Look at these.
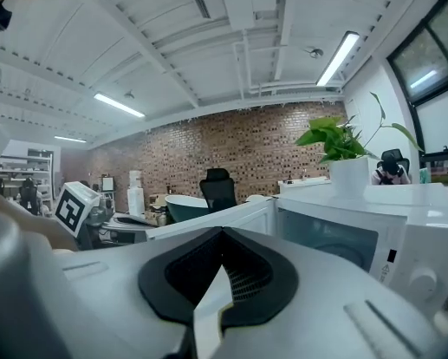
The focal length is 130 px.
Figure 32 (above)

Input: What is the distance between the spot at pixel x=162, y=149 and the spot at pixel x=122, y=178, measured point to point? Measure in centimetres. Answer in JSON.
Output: {"estimate_cm": 175}
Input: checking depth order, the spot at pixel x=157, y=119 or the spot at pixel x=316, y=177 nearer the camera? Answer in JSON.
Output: {"estimate": "spot at pixel x=316, y=177"}
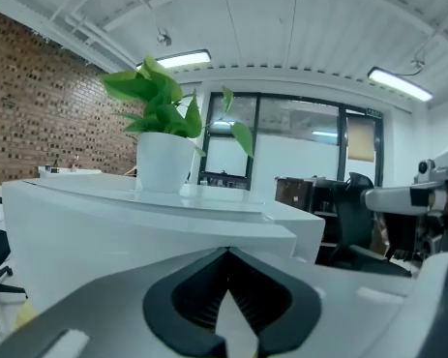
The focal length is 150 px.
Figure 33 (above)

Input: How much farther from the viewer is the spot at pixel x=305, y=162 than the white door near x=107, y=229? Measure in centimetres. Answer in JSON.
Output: {"estimate_cm": 226}
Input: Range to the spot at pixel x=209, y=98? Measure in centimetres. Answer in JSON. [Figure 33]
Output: {"estimate_cm": 268}
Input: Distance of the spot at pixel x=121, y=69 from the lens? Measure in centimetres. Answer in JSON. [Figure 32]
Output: {"estimate_cm": 141}
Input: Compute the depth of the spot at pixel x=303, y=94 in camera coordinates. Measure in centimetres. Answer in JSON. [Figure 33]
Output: {"estimate_cm": 224}
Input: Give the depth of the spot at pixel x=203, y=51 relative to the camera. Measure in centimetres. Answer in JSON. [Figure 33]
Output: {"estimate_cm": 146}
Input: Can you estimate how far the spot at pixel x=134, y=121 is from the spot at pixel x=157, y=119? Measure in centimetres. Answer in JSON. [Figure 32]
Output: {"estimate_cm": 96}
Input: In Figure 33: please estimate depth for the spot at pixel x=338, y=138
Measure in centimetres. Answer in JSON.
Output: {"estimate_cm": 220}
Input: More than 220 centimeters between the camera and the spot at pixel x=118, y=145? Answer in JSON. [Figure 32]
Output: {"estimate": true}
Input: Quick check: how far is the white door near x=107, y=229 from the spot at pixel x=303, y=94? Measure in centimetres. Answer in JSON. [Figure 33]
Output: {"estimate_cm": 309}
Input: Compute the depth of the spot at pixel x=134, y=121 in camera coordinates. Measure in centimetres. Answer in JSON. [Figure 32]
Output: {"estimate_cm": 328}
